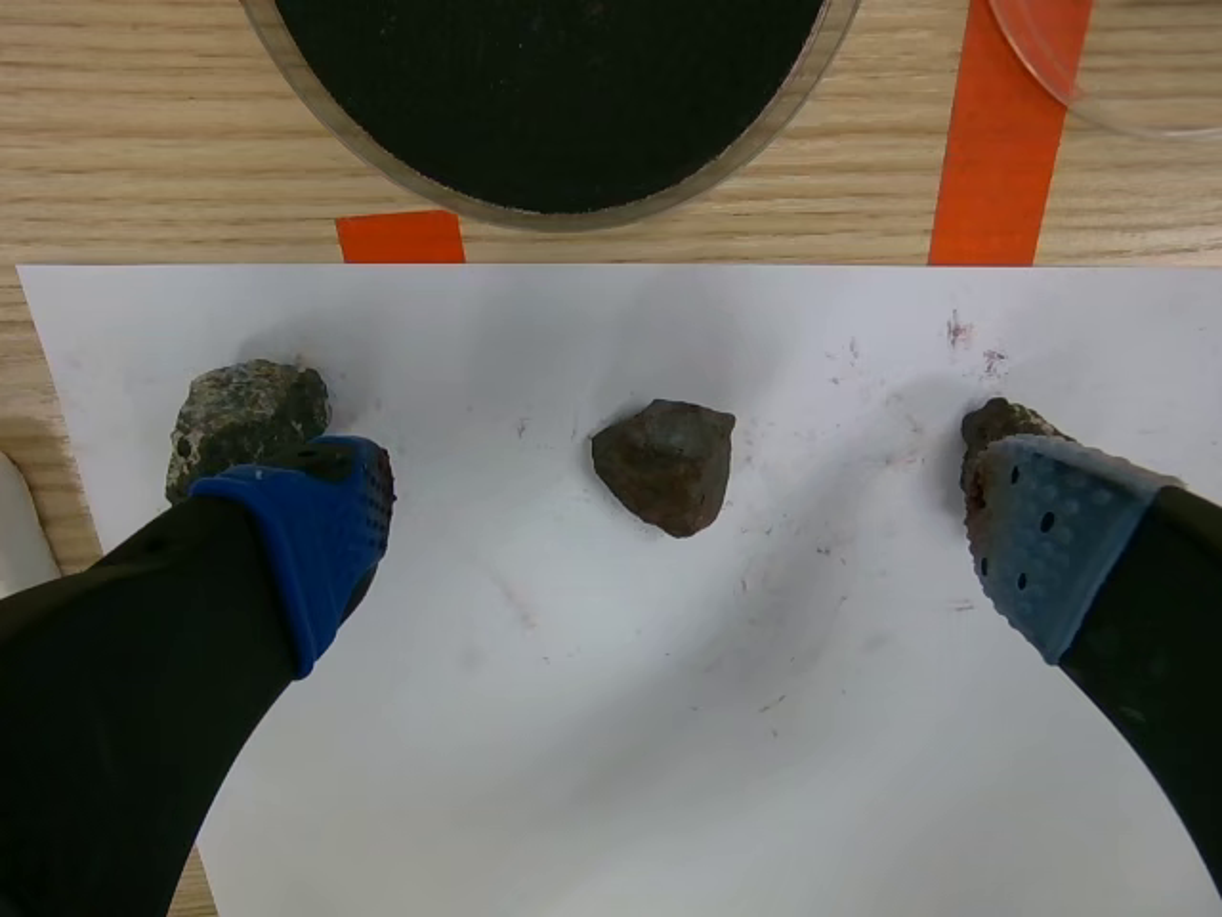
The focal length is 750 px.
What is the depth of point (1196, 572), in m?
0.074
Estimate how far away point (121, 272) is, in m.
0.123
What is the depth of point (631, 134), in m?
0.118
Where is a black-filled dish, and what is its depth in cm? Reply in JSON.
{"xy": [556, 98], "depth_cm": 11.6}
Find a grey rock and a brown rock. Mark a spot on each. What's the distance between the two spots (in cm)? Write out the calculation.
Grey rock: pixel (245, 413), depth ~ 11.8 cm
Brown rock: pixel (663, 465), depth ~ 12.6 cm
Difference across the image ~ 6.7 cm
Depth difference = 12.6 - 11.8 = 0.8 cm
Straight-line distance = sqrt(difference across the image**2 + depth difference**2) = sqrt(6.7**2 + 0.8**2) = 6.7 cm
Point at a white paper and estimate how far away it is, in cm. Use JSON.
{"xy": [631, 767], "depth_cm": 17.9}
